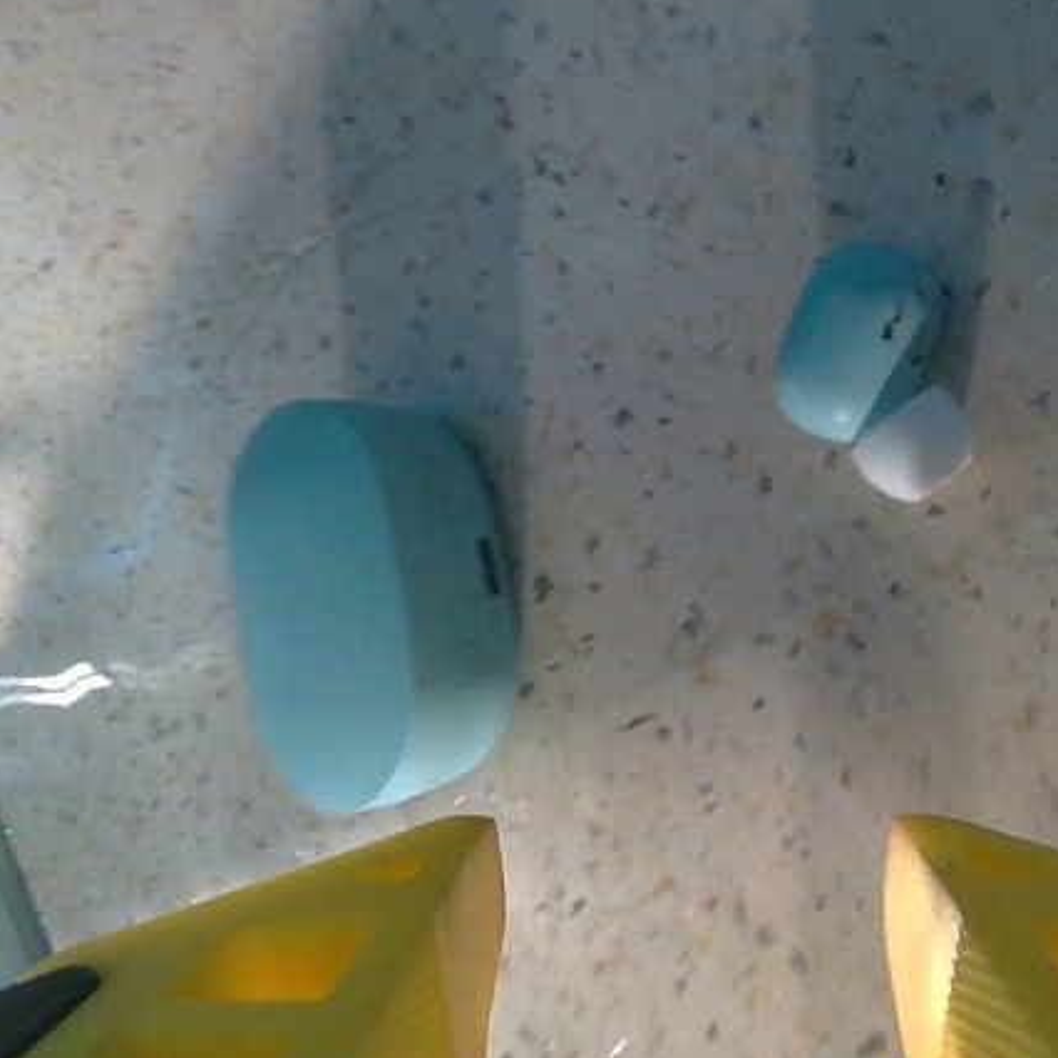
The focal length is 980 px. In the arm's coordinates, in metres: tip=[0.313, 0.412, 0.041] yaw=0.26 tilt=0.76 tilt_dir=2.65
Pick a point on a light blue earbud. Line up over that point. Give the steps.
Light blue earbud: pixel (860, 346)
Going straight down, the gripper lands at: (828, 796)
Error right in the image ≈ 0.012 m
Error up in the image ≈ 0.051 m
Image right, in the arm's axes = (cos(yaw), sin(yaw)) = (cos(0.26), sin(0.26)) = (0.966, 0.257)
Image up, in the arm's axes = (-sin(yaw), cos(yaw)) = (-0.257, 0.966)
Move = error right * image right + error up * image up = 0.012 * (0.966, 0.257) + 0.051 * (-0.257, 0.966) = (-0.002, 0.052) m
Target = tip + move = (0.313, 0.412) + (-0.002, 0.052) = (0.311, 0.464) m
Distance to move = sqrt((-0.002)^2 + 0.052^2) = 0.052 m
Already lined up (within 0.02 m)? 0.052 >= 0.02, so no
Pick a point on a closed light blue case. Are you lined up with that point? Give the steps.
Closed light blue case: pixel (371, 607)
Going straight down, the gripper lands at: (828, 796)
Error right in the image ≈ -0.053 m
Error up in the image ≈ 0.022 m
Image right, in the arm's axes = (cos(yaw), sin(yaw)) = (cos(0.26), sin(0.26)) = (0.966, 0.257)
Image up, in the arm's axes = (-sin(yaw), cos(yaw)) = (-0.257, 0.966)
Move = error right * image right + error up * image up = -0.053 * (0.966, 0.257) + 0.022 * (-0.257, 0.966) = (-0.057, 0.008) m
Target = tip + move = (0.313, 0.412) + (-0.057, 0.008) = (0.256, 0.420) m
Distance to move = sqrt((-0.057)^2 + 0.008^2) = 0.058 m
Lined up (within 0.02 m)? 0.058 >= 0.02, so no
